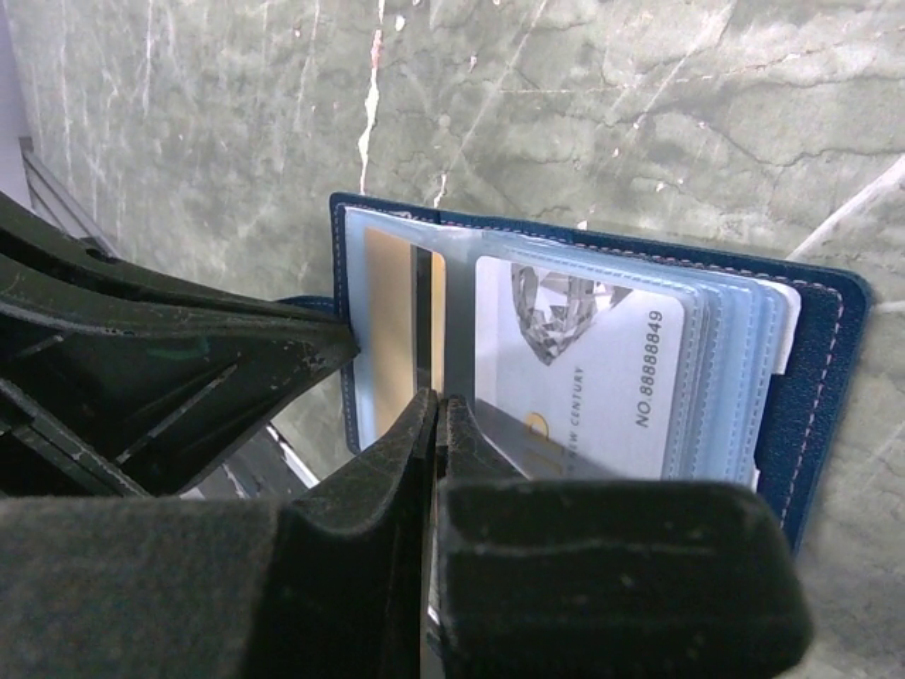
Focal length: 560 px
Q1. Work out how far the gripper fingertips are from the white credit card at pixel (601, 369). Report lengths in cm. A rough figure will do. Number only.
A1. 4

